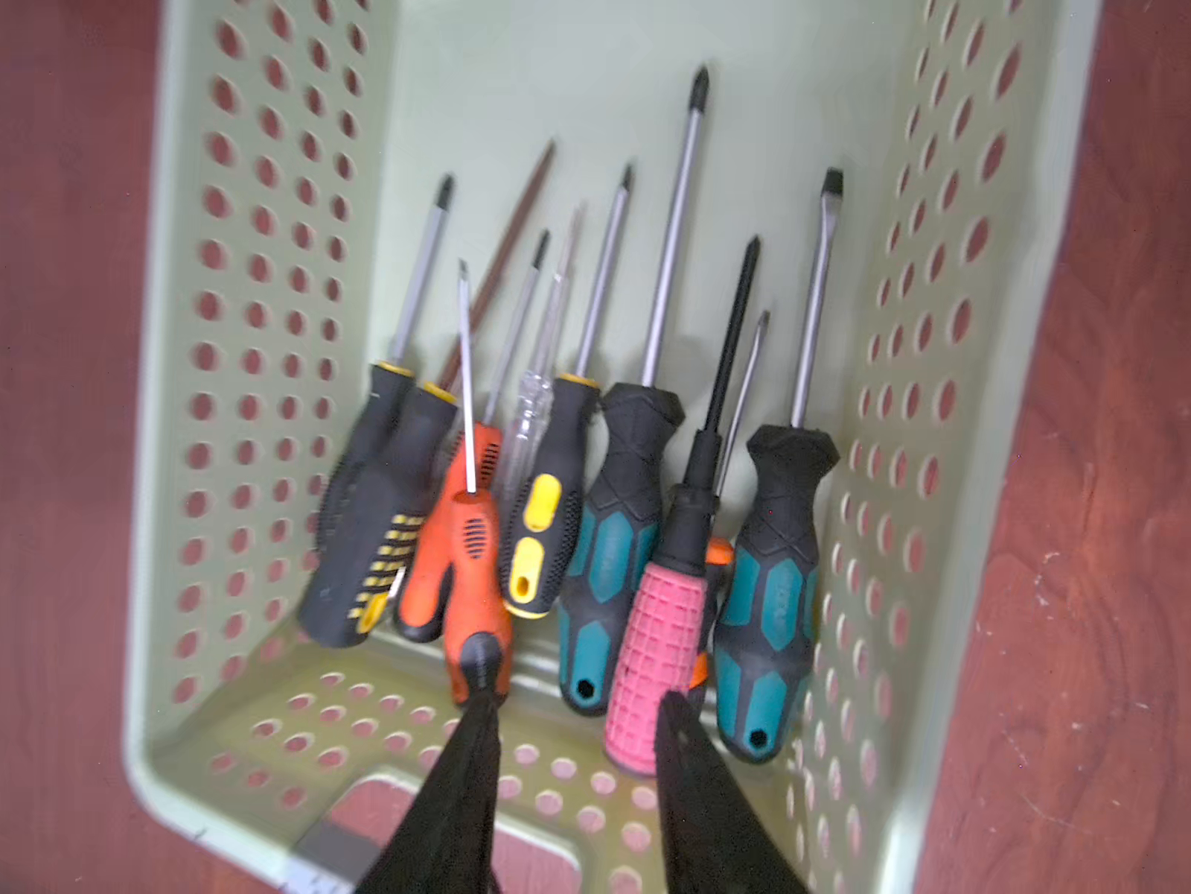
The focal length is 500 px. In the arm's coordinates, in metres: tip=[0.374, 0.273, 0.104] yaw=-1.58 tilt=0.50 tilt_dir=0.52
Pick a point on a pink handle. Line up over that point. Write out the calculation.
Pink handle: pixel (653, 650)
Going straight down, the gripper lands at: (643, 617)
Gap right in the picture ~ 0.003 m
Gap up in the picture ~ -0.009 m
Picture right, in the arm's axes = (cos(yaw), sin(yaw)) = (cos(-1.58), sin(-1.58)) = (-0.009, -1.000)
Picture up, in the arm's axes = (-sin(yaw), cos(yaw)) = (1.000, -0.009)
Move = gap right * picture right + gap up * picture up = 0.003 * (-0.009, -1.000) + (-0.009) * (1.000, -0.009) = (-0.009, -0.003) m
Goal = tip + move = (0.374, 0.273) + (-0.009, -0.003) = (0.365, 0.270) m
Distance to move = sqrt((-0.009)**2 + (-0.003)**2) = 0.009 m
Lined up before the move (within 0.02 m)? 0.009 < 0.02, so yes
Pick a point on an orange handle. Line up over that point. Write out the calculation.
Orange handle: pixel (467, 557)
Going straight down, the gripper lands at: (643, 617)
Gap right in the picture ~ -0.065 m
Gap up in the picture ~ 0.009 m
Picture right, in the arm's axes = (cos(yaw), sin(yaw)) = (cos(-1.58), sin(-1.58)) = (-0.009, -1.000)
Picture up, in the arm's axes = (-sin(yaw), cos(yaw)) = (1.000, -0.009)
Move = gap right * picture right + gap up * picture up = -0.065 * (-0.009, -1.000) + 0.009 * (1.000, -0.009) = (0.010, 0.065) m
Goal = tip + move = (0.374, 0.273) + (0.010, 0.065) = (0.384, 0.338) m
Distance to move = sqrt(0.010**2 + 0.065**2) = 0.066 m
Lined up before the move (within 0.02 m)? 0.066 >= 0.02, so no
